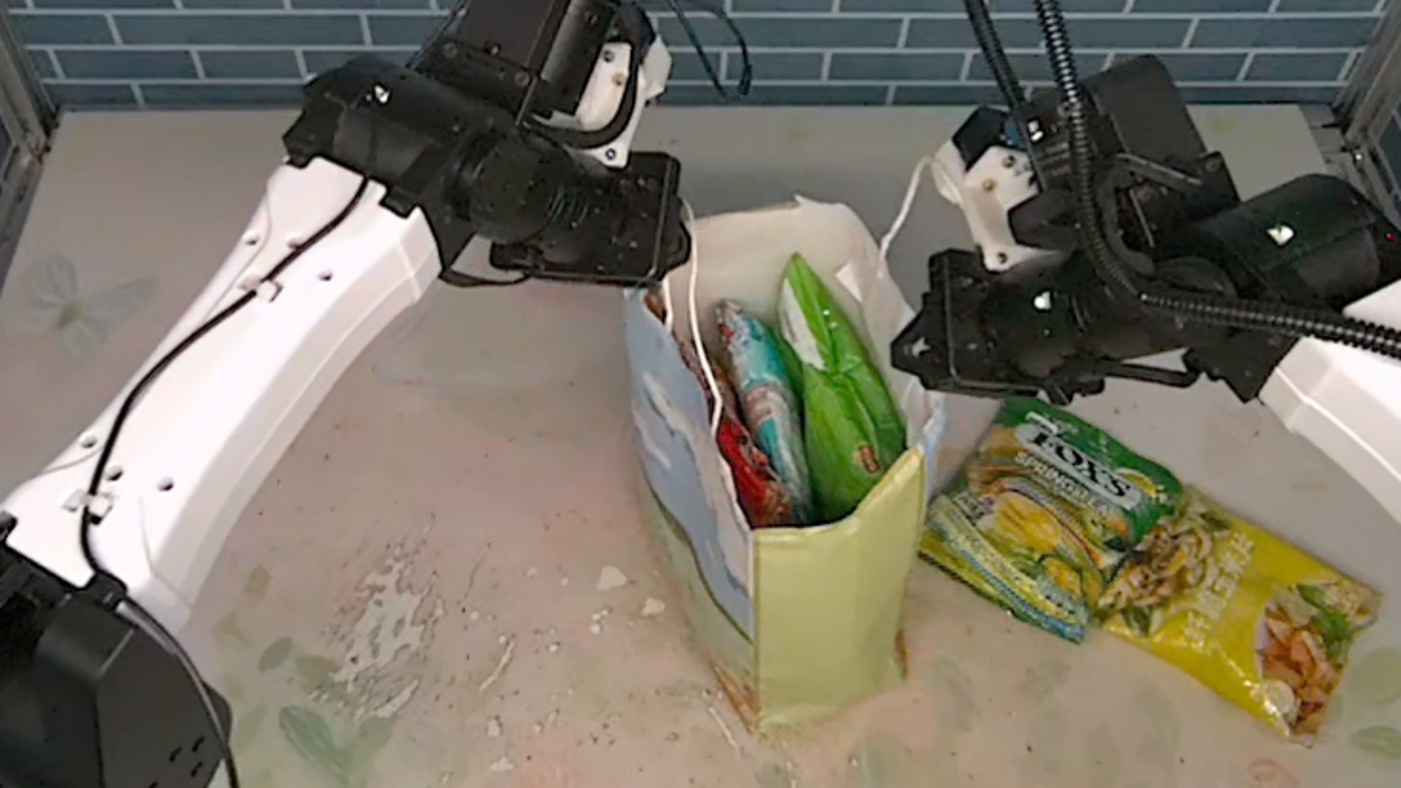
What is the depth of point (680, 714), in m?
0.897
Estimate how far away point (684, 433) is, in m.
0.787
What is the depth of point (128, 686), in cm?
44.8
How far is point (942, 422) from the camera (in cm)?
72.8
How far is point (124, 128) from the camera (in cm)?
125.1
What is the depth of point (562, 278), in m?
0.719
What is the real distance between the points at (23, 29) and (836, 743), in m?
0.881
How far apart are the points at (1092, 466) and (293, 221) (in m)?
0.667
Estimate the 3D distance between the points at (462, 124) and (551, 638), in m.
0.490
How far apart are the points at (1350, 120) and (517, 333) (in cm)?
78.0
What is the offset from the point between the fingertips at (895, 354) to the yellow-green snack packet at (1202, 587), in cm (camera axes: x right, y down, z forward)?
22.5, 16.4, 13.7
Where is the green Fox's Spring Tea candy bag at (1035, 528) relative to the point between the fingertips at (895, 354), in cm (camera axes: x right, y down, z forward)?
12.3, 13.1, 16.3
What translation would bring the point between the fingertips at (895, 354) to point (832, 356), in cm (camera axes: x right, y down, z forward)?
-2.5, 0.7, 7.3
